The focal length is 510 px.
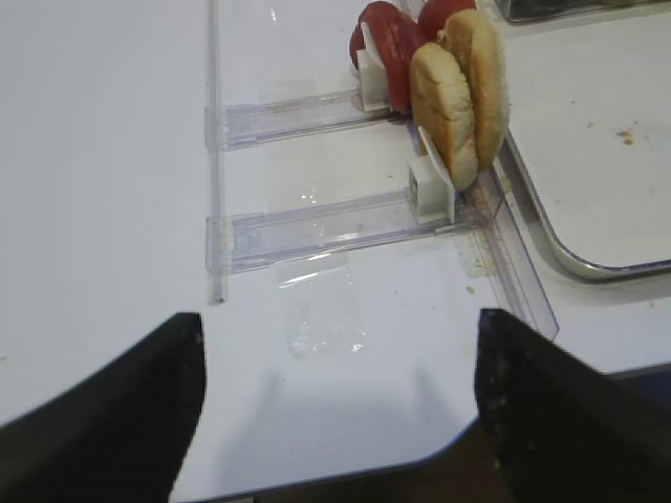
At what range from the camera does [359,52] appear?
0.348m

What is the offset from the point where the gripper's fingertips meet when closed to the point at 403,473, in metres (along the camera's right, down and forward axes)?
(0.031, 0.091, 0.130)

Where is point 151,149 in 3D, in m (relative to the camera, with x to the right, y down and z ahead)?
(-0.135, -0.057, 0.376)

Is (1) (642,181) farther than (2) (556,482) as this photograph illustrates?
Yes

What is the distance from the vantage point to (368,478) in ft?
0.820

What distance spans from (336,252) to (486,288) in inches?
3.59

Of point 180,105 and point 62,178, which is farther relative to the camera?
point 180,105

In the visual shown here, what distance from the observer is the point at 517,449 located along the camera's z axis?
0.098 metres

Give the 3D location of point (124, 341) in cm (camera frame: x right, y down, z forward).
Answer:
(-12.2, 6.5, 29.6)

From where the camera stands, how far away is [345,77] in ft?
1.312

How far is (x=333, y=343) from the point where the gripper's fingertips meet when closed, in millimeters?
168

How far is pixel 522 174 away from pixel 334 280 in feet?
0.437

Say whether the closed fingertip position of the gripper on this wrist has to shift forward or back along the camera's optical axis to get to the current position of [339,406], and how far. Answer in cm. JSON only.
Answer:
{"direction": "forward", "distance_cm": 14.5}

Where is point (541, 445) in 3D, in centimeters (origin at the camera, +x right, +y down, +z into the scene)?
(3.4, 3.7, 8.7)

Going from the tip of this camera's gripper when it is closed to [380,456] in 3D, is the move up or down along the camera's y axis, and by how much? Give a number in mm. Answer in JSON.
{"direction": "down", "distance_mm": 84}

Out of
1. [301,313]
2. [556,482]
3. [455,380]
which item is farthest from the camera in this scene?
[301,313]

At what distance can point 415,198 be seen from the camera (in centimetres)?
31.7

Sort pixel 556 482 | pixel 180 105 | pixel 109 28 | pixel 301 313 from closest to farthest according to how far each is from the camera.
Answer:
pixel 556 482, pixel 301 313, pixel 180 105, pixel 109 28

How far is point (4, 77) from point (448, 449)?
1.477 ft

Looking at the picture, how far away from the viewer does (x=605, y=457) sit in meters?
0.067

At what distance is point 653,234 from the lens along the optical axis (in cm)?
30.1

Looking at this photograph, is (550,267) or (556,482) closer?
(556,482)

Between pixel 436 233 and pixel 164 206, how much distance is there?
0.181 m

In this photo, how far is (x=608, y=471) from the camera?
66mm

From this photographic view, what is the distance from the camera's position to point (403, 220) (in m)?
0.324

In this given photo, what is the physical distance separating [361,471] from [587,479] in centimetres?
19.8

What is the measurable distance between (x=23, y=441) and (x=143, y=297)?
256 millimetres
